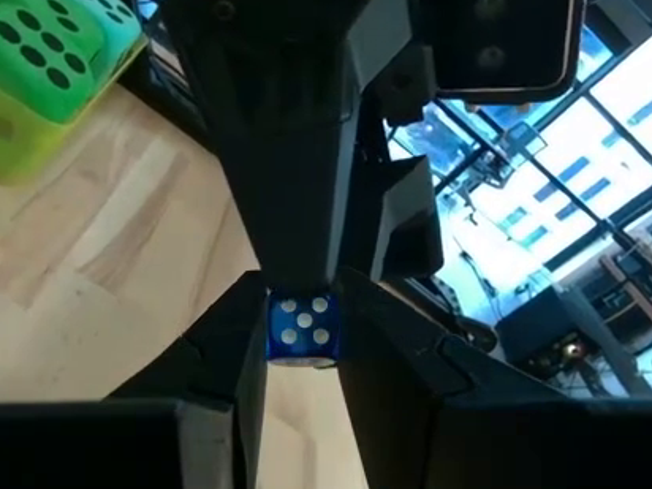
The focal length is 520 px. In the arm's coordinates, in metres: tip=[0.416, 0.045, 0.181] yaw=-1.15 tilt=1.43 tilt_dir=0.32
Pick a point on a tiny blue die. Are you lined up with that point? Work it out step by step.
Tiny blue die: at (303, 329)
Spot straight below the gripper: below the picture
Offset right in the picture: about -0.003 m
Offset up in the picture: about -0.011 m (measured in the arm's xy plane; from this camera angle, the point appears above the landing spot)
Picture right, in the arm's axes = (cos(yaw), sin(yaw)) = (cos(-1.15), sin(-1.15)) = (0.408, -0.913)
Picture up, in the arm's axes = (-sin(yaw), cos(yaw)) = (0.913, 0.408)
Move = offset right * picture right + offset up * picture up = -0.003 * (0.408, -0.913) + (-0.011) * (0.913, 0.408) = (-0.011, -0.002) m
New position = tip + move = (0.416, 0.045) + (-0.011, -0.002) = (0.405, 0.043) m
Length of the move = sqrt((-0.011)^2 + (-0.002)^2) = 0.011 m
Lined up (within 0.02 m)? 0.011 < 0.02, so yes
